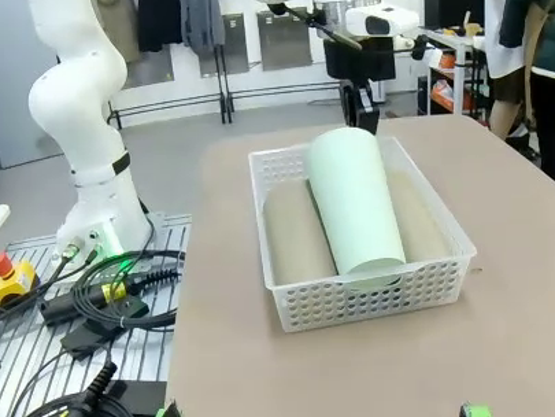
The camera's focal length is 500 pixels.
Operator: Let me know the depth of the basket @ 363,303.
(A) 22.0cm
(B) 10.1cm
(C) 105.1cm
(D) 48.1cm
Robot: D
Operator: What's the distance from my viewpoint to the surface at 141,318?
(A) 114.3cm
(B) 72.8cm
(C) 179.4cm
Robot: B
Operator: How do the surface at 147,155 and the surface at 37,307 compare, which is closer to the camera?
(A) the surface at 147,155
(B) the surface at 37,307
Robot: B
Operator: Quick one: how much further out is the surface at 207,132 than the surface at 65,310?
(A) 197.1cm
(B) 296.9cm
Robot: B
